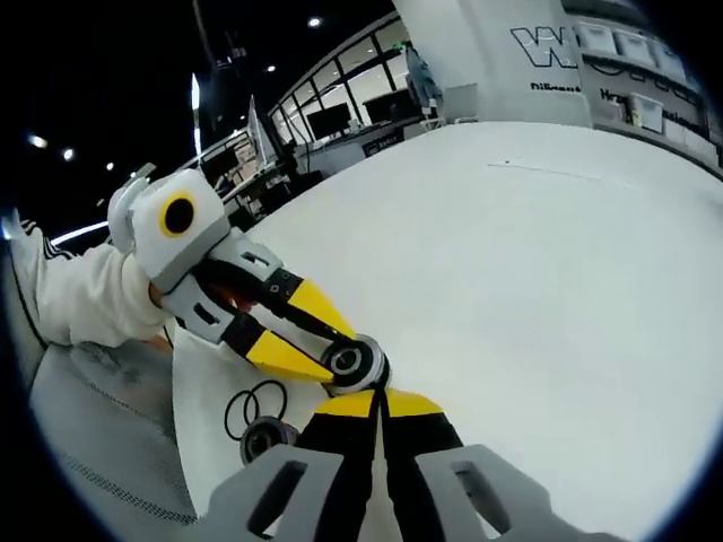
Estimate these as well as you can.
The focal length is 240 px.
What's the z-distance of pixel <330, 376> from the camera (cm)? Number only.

11.7

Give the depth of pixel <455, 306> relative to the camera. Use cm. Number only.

15.6

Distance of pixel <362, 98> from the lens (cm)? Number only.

324.9

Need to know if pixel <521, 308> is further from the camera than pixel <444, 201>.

Nope.

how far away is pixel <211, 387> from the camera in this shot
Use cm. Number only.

17.2

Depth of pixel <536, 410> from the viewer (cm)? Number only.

8.4

